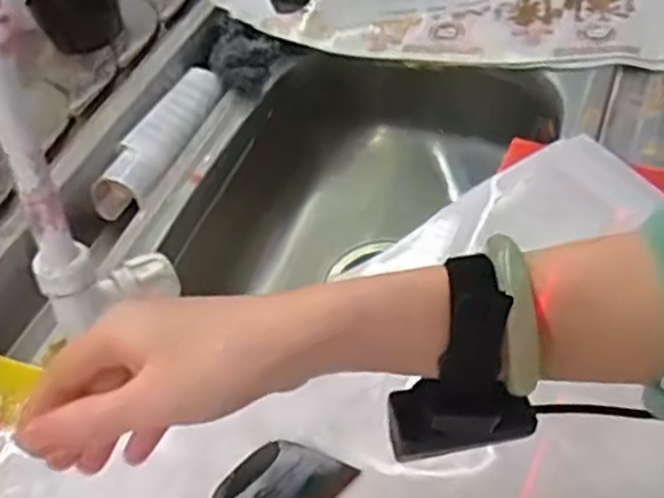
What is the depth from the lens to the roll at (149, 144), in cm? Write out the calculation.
Edge pixels: (208, 70), (99, 216)
Real size across the line of sight ≈ 16.4 cm
Apparent size = √((208 − 99)² + (216 − 70)²) = 182 px
Focal length ≈ 780 px
Distance = focal length × real size ÷ apparent size = 780 × 16.4 ÷ 182 = 70.3 cm
